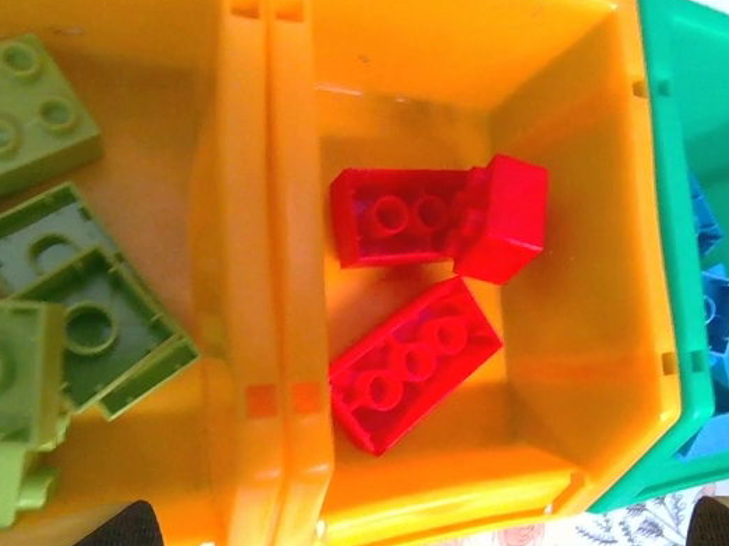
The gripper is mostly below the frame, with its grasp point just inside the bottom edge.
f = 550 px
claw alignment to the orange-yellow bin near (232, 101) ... 4.2 centimetres to the left / 6.4 centimetres up
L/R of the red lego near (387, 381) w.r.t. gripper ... left
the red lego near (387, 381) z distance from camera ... 18.7 centimetres
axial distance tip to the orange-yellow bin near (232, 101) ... 6.0 centimetres
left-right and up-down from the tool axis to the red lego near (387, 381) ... 1.1 centimetres to the left / 2.7 centimetres down
